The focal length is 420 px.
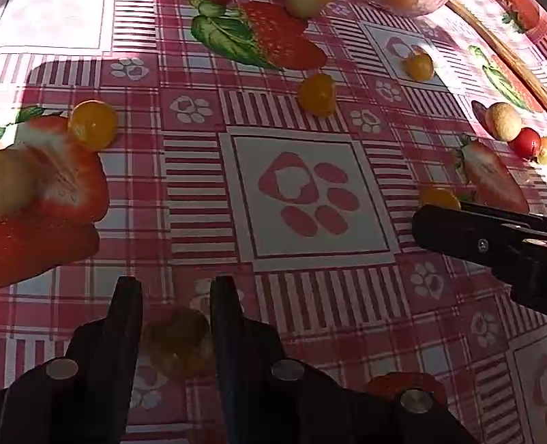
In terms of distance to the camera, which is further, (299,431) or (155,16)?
(155,16)

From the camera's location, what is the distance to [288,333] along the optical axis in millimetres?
149

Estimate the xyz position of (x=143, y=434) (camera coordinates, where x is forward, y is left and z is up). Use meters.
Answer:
(0.115, 0.037, -0.067)

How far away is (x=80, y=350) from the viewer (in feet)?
0.258

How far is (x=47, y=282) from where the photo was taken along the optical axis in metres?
0.128

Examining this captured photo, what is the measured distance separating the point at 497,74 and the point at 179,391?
359 mm

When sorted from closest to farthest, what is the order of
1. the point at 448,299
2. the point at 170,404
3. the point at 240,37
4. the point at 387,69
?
the point at 170,404 < the point at 448,299 < the point at 240,37 < the point at 387,69

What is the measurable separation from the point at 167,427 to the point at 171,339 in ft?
0.099

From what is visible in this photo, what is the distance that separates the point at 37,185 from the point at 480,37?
0.418 m

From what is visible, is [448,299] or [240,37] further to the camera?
[240,37]

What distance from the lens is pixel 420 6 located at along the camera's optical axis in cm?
29.8

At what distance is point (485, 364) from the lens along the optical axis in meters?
0.170

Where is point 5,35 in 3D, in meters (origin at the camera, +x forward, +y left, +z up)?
(0.177, 0.142, 0.101)

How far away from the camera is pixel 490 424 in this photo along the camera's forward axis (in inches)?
6.12

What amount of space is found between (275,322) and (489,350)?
10.9 centimetres

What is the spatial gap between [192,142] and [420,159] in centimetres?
12.6

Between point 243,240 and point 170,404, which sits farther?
point 243,240

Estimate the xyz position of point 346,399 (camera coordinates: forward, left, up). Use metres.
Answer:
(0.070, -0.014, -0.031)

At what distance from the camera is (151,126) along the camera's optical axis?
0.176 metres

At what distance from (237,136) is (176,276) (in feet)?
0.246

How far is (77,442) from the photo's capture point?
5.9cm

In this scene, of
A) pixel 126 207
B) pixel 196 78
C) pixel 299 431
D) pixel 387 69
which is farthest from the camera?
pixel 387 69

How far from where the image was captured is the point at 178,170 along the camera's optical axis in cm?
16.9
